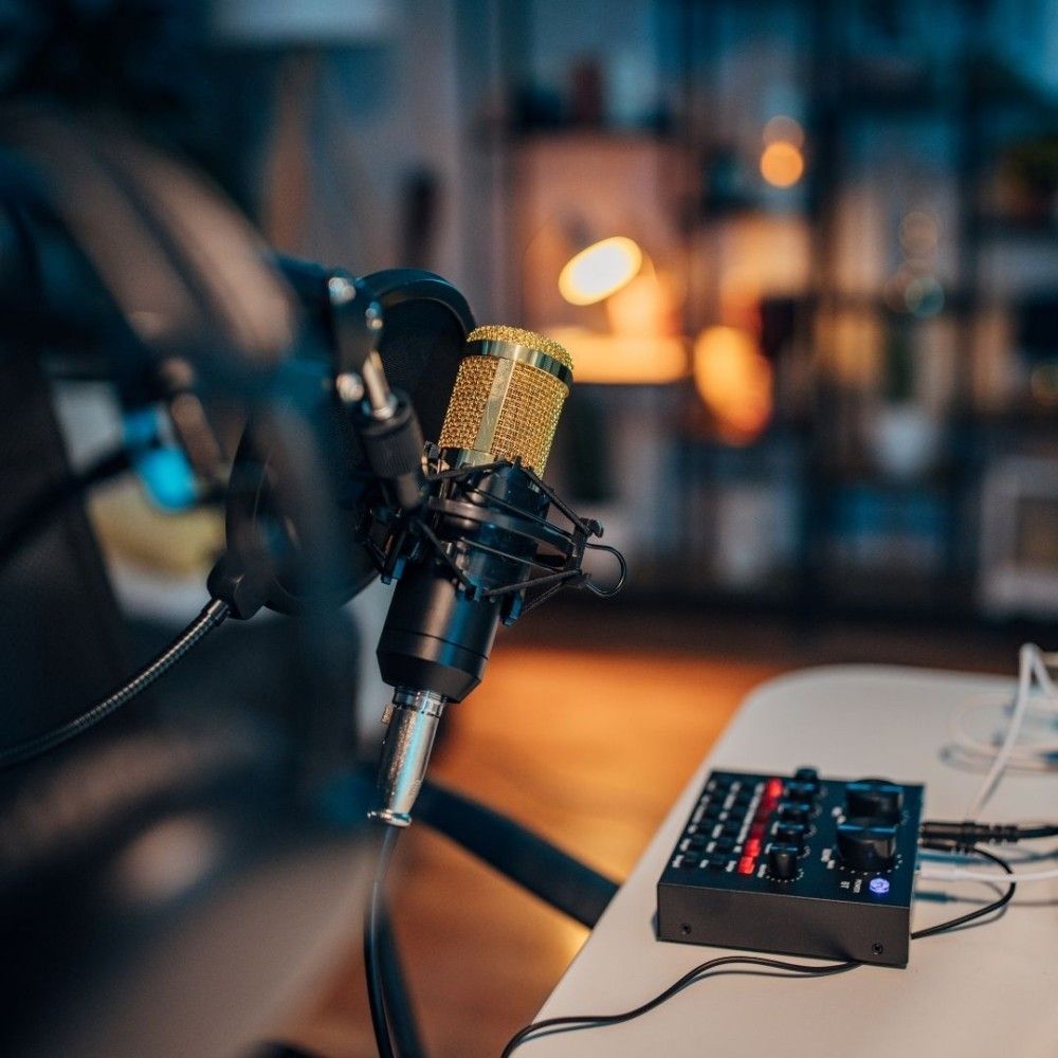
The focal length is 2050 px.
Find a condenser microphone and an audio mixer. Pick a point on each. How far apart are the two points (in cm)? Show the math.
Condenser microphone: at (473, 546), depth ≈ 85.9 cm
Audio mixer: at (795, 868), depth ≈ 94.2 cm
Difference in the image plane ≈ 20.8 cm
Depth difference = 94.2 - 85.9 = 8.3 cm
Straight-line distance = sqrt(difference in the image plane^2 + depth difference^2) = sqrt(20.8^2 + 8.3^2) = 22.4 cm
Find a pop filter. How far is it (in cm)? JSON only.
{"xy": [353, 485], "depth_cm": 81.9}
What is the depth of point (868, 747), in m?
1.26
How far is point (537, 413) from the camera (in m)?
0.88
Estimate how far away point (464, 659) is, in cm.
87.3
